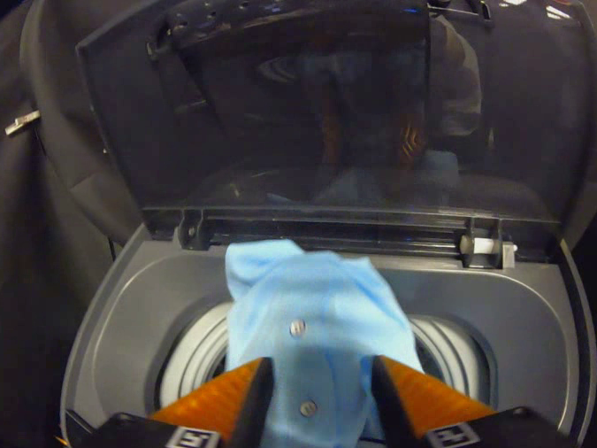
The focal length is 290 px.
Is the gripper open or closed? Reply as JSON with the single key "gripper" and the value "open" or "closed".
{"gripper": "open"}

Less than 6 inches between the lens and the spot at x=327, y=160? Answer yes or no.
No.

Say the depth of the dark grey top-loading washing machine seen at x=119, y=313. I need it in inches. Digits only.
7.8

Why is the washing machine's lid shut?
The lid isn't shut; it is raised open.

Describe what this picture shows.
A gripper with orange and black fingers is at a top-loading washing machine with its dark, see-through lid raised, and a light blue cloth with round snaps or buttons is in front of the drum opening.

